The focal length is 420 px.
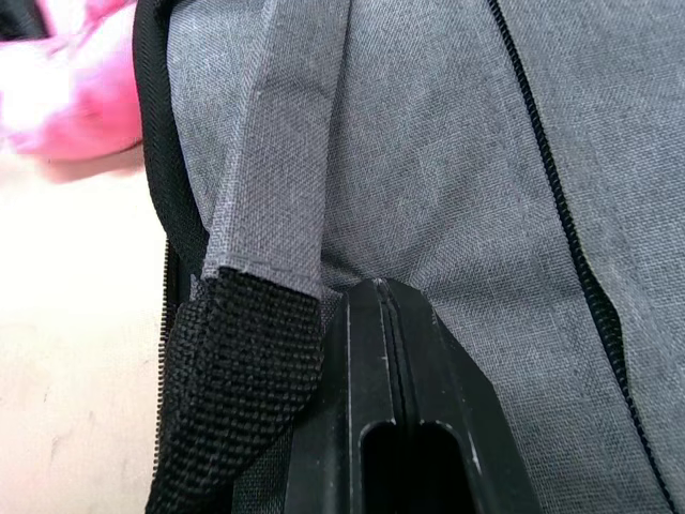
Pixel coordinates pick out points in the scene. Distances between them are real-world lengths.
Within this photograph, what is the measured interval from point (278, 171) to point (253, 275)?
0.072 ft

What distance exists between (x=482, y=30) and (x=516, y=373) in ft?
0.254

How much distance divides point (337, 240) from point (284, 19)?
0.050 m

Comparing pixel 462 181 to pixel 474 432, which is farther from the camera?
pixel 462 181

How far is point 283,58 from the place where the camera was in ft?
0.287

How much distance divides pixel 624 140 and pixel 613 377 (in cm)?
4.9

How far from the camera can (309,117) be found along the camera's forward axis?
0.282 feet

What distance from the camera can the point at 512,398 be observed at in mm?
82

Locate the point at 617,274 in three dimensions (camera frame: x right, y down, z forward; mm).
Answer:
(54, 4, 82)

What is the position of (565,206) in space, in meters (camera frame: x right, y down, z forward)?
(0.047, -0.010, 0.087)

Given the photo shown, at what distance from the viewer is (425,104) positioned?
0.098 m

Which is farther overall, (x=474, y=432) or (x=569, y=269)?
(x=569, y=269)

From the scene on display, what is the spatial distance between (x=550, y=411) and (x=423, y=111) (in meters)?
0.069

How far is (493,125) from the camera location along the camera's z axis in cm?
9.5

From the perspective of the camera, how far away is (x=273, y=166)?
7.6 centimetres

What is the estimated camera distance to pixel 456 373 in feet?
0.211

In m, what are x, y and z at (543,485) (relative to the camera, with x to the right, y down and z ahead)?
(0.036, 0.042, 0.075)

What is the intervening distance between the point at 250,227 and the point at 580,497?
0.075 meters

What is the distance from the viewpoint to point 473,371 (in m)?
0.066

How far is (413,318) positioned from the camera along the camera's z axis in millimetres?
73
